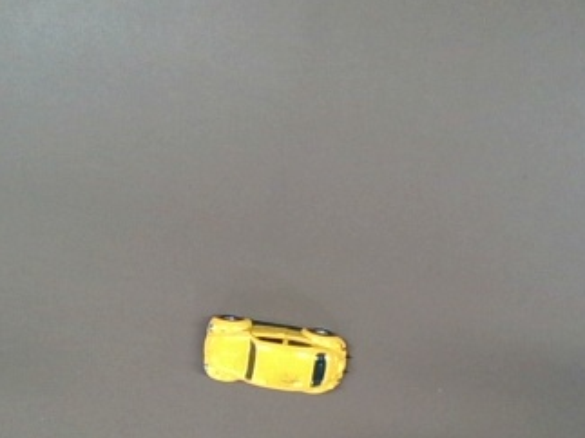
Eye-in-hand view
the car maximum length:
108 millimeters
the car distance from lens:
505 millimeters
the car aperture needed:
45 millimeters
